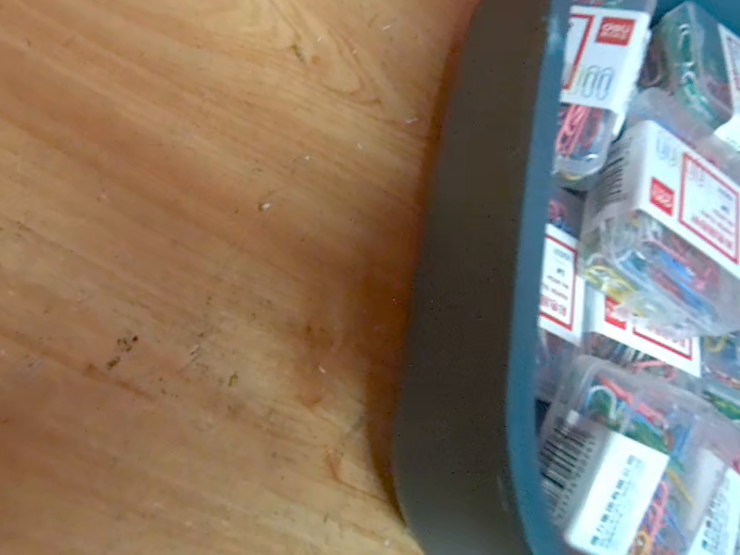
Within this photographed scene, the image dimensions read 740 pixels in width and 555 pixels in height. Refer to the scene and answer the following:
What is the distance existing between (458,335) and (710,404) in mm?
122

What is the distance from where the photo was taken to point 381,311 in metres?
0.216

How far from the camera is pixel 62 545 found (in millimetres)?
145

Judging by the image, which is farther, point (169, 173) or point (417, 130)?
point (417, 130)

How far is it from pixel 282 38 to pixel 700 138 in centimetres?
15.7

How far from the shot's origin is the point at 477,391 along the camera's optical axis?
16.1 cm

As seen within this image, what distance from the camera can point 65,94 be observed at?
0.171 meters

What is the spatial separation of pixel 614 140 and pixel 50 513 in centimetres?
21.0

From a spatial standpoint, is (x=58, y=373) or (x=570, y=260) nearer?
(x=58, y=373)

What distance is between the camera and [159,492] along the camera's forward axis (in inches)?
6.34

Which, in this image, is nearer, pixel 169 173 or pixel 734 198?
pixel 169 173

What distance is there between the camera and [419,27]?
10.26 inches

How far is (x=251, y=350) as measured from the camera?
18.6 cm

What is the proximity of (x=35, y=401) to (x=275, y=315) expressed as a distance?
7.3cm

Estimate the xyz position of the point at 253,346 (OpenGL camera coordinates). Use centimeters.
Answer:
(-3.6, -1.9, -18.7)

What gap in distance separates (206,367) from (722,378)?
0.626 feet

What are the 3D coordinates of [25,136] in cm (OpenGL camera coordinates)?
(-9.6, 3.7, -16.2)

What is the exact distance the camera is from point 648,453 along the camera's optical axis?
0.207m

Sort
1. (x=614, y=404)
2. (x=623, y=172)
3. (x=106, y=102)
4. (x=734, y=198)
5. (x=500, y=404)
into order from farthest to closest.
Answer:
(x=734, y=198) > (x=623, y=172) > (x=614, y=404) > (x=106, y=102) > (x=500, y=404)

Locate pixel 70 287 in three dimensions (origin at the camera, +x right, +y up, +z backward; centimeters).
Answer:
(-8.1, -0.2, -16.0)

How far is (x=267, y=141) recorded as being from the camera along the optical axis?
207mm

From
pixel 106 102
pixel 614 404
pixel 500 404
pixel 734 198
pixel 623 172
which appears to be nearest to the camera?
pixel 500 404

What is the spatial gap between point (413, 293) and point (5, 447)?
127 millimetres
